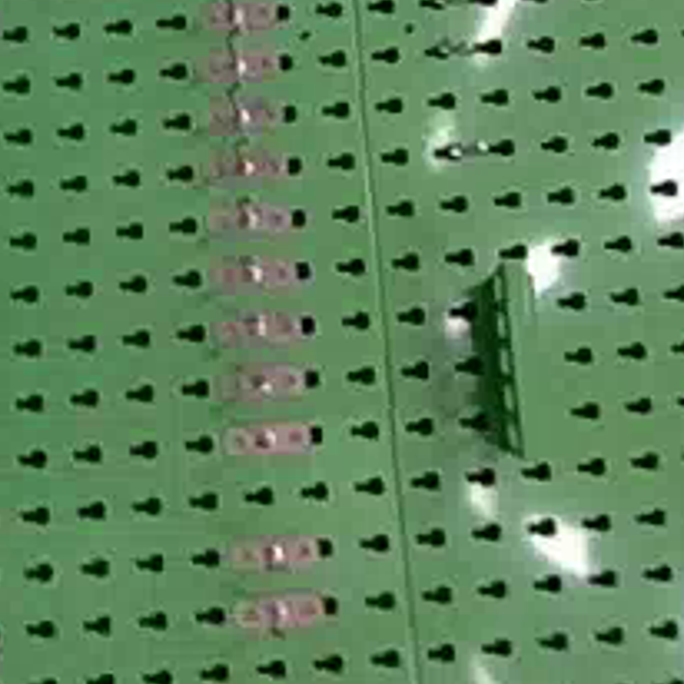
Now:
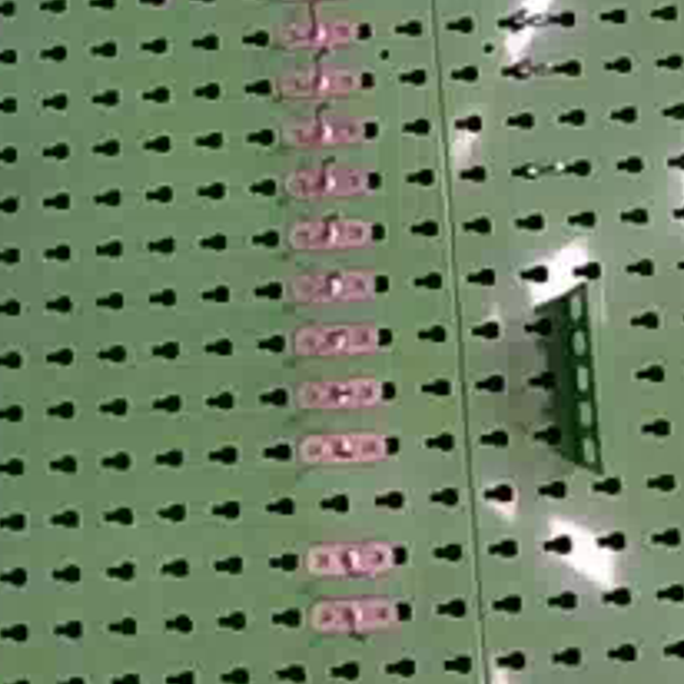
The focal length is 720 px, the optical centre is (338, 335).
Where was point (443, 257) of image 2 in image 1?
[366, 242]
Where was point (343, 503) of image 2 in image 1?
[268, 496]
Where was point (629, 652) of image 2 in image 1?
[561, 641]
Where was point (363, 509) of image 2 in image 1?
[288, 502]
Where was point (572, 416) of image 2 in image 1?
[497, 401]
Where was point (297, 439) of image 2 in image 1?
[219, 432]
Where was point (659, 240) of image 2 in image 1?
[585, 221]
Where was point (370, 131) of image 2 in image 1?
[289, 114]
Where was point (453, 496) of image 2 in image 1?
[379, 486]
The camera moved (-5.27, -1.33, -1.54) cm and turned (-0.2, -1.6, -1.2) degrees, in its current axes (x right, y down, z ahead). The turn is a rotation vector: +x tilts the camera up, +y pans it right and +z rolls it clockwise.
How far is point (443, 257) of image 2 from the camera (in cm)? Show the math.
In image 1: (366, 242)
Lens distortion: small
Corrected for the turn = (366, 242) rotated by (0.2, 1.6, 1.2) degrees = (388, 240)
Parallax in x = 388 - 443 = -55 px
Pixels from centre = 388 - 338 = 50 px
Depth = (focal length · move right - pixels from centre · move ahead) / parallax = (720 · (-5.27) - 50 · (-1.54)) / (-55) = (-3794.4 - (-77)) / (-55) = -3717.4 / (-55) = 67.6 cm
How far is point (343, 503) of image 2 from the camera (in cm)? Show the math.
In image 1: (268, 496)
Lens distortion: small
Corrected for the turn = (268, 496) rotated by (0.2, 1.6, 1.2) degrees = (285, 492)
Parallax in x = 285 - 343 = -58 px
Pixels from centre = 285 - 338 = -53 px
Depth = (focal length · move right - pixels from centre · move ahead) / parallax = (720 · (-5.27) - (-53) · (-1.54)) / (-58) = (-3794.4 - 81.62) / (-58) = -3876.02 / (-58) = 66.8 cm
